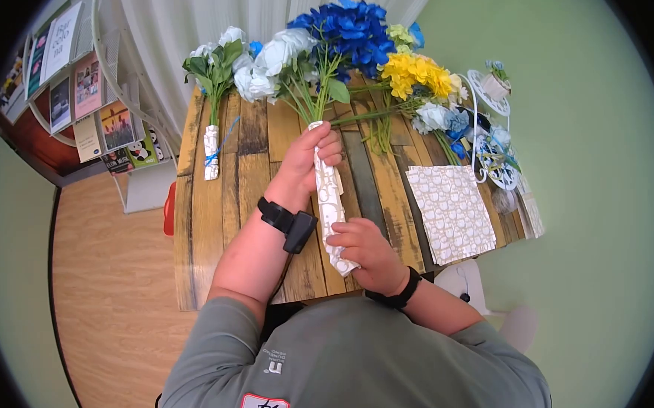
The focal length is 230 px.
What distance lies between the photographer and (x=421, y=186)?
59.1cm

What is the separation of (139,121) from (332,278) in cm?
92.2

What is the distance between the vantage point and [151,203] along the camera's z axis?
1.104 metres

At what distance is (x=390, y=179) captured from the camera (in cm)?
58.8

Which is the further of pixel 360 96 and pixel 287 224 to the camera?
pixel 360 96

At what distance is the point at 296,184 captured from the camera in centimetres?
37.8

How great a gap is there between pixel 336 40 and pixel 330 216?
34.2cm

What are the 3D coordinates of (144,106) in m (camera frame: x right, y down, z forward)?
(-0.777, -0.435, 0.685)

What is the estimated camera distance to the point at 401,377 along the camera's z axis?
187 mm

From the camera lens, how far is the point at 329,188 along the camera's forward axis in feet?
1.224

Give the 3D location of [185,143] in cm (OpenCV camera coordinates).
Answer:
(-38.3, -17.1, 52.3)

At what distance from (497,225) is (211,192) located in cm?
84.2

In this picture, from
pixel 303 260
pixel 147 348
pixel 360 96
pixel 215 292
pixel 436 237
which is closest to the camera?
pixel 215 292

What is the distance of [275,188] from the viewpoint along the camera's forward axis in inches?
14.82

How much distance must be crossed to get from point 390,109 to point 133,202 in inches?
57.62

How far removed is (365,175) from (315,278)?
28.2cm

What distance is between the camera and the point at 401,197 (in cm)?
57.1

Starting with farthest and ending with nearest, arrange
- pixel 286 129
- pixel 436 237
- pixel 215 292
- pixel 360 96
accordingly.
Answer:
1. pixel 360 96
2. pixel 286 129
3. pixel 436 237
4. pixel 215 292

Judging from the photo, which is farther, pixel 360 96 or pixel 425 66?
pixel 360 96

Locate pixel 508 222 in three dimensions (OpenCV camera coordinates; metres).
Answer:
(0.640, 0.054, 0.623)

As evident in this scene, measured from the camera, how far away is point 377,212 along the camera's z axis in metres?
0.540

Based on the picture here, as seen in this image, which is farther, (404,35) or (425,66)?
(404,35)

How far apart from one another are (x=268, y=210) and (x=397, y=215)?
32.0 cm
